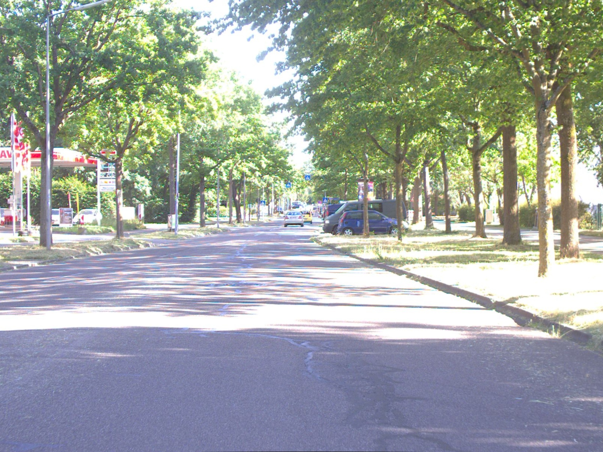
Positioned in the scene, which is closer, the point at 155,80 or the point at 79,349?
the point at 79,349

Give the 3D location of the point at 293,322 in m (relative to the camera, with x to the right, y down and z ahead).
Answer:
(-0.11, 1.27, 17.09)

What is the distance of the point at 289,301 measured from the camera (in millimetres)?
20758

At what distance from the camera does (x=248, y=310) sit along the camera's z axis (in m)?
19.0

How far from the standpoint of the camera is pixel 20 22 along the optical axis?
45556 mm

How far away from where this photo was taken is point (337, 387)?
11137 millimetres

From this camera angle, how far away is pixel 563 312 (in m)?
17.7

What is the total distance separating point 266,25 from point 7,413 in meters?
17.7

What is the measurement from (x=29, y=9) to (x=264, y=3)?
2333cm

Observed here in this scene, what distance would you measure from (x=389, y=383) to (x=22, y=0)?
1457 inches

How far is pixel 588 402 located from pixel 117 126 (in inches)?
2112

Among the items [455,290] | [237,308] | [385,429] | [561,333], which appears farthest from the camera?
[455,290]

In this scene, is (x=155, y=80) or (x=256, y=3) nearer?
(x=256, y=3)

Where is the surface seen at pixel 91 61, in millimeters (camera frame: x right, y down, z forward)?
(-7550, -5901, 46483)

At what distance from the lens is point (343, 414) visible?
9.55 metres

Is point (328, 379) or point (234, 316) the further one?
point (234, 316)

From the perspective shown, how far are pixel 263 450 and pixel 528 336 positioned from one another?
8266 mm

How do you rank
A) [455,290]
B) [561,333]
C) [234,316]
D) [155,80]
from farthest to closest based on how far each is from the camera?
1. [155,80]
2. [455,290]
3. [234,316]
4. [561,333]

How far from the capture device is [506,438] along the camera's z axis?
28.8 feet

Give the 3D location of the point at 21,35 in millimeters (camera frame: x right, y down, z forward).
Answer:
(-9810, -6654, 45286)

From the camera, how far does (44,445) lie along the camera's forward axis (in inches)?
324

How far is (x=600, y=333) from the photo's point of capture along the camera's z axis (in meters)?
15.5

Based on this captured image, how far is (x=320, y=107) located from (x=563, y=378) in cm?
3854
